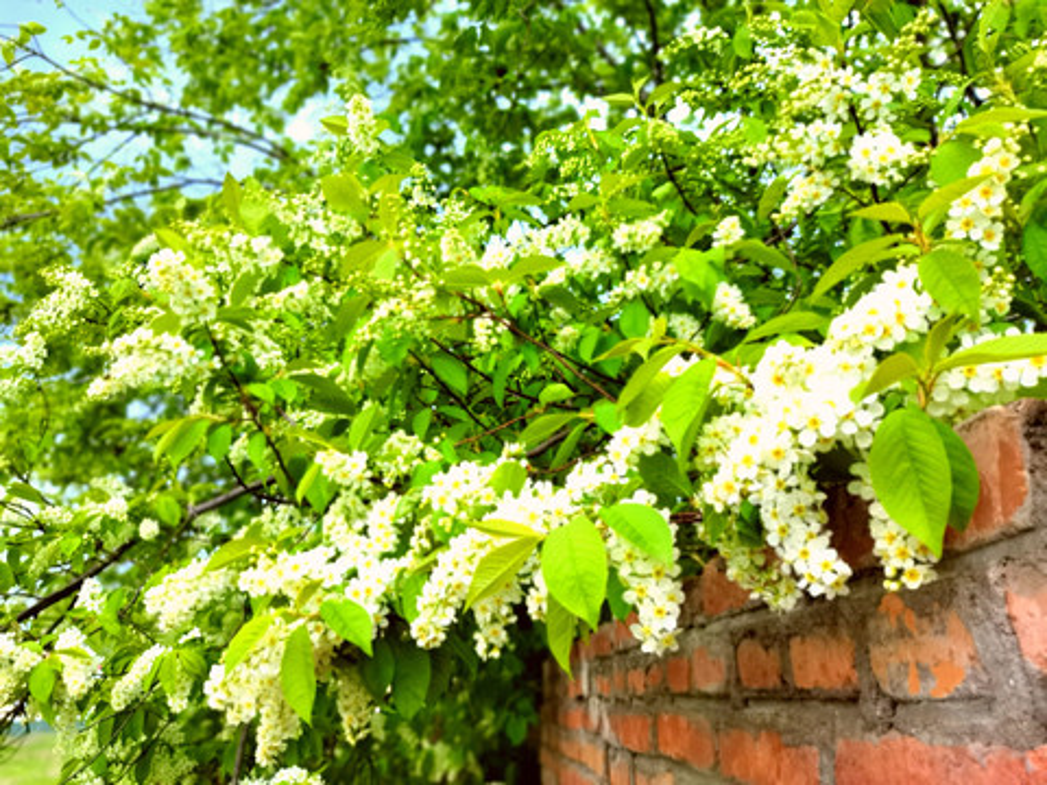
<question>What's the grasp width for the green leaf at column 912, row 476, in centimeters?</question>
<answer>It measures about 3.9 cm.</answer>
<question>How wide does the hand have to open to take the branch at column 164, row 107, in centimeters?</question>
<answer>About 1.8 cm.</answer>
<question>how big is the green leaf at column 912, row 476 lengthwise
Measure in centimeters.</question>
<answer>Roughly 7.5 cm.</answer>
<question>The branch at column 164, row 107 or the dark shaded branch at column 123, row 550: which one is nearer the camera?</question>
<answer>The nearer one is the dark shaded branch.</answer>
